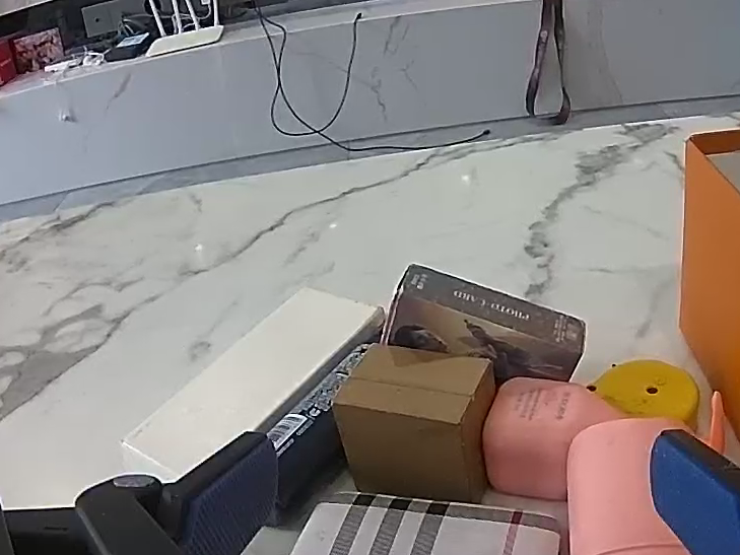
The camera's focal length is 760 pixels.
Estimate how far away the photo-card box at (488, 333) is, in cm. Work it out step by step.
Actual size ≈ 8.7 cm
Edge pixels: (391, 300), (577, 365)
Size in the image = √((577 − 391)² + (365 − 300)²) = 197 px
Depth = focal length × actual size / size in the image = 760 × 8.7 / 197 = 33.6 cm
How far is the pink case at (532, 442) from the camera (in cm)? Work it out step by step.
Actual size ≈ 5.8 cm
Edge pixels: (496, 490), (577, 383)
Size in the image = √((577 − 496)² + (490 − 383)²) = 134 px
Depth = focal length × actual size / size in the image = 760 × 5.8 / 134 = 32.9 cm
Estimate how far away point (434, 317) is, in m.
0.333
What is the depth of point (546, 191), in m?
0.590
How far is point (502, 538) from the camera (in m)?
0.281
